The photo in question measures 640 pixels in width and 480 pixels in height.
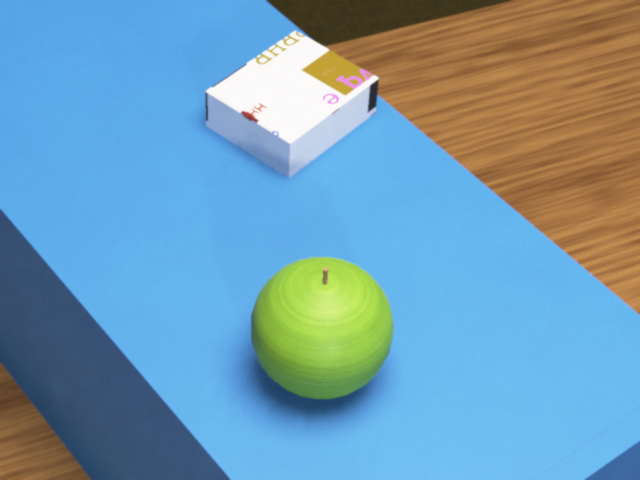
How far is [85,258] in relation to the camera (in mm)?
783

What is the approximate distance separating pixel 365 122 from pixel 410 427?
235 mm

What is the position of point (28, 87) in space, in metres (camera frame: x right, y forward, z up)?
(-0.185, 0.884, 0.097)

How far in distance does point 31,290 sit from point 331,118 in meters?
0.206

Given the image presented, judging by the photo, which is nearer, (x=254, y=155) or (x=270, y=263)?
(x=270, y=263)

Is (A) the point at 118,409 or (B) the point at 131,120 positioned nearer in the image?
(A) the point at 118,409

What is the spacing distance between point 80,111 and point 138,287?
154mm

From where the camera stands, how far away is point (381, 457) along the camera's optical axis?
2.290 feet

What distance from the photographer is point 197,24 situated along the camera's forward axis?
93.6 centimetres

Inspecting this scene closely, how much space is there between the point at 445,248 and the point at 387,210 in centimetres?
4.4

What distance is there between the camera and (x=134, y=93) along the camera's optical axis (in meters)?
0.884

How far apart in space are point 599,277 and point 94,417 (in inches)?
16.29

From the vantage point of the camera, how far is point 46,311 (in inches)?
32.36

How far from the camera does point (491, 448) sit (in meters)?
0.705

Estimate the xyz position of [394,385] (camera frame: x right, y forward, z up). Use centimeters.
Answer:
(3.9, 73.0, -7.6)

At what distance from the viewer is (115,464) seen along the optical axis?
843mm

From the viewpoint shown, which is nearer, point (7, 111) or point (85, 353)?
point (85, 353)

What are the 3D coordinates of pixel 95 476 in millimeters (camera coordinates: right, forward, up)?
(-144, 893, -152)

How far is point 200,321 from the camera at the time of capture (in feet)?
2.476

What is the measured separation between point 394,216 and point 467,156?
0.333m

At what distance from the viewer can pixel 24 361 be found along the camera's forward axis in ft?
3.000
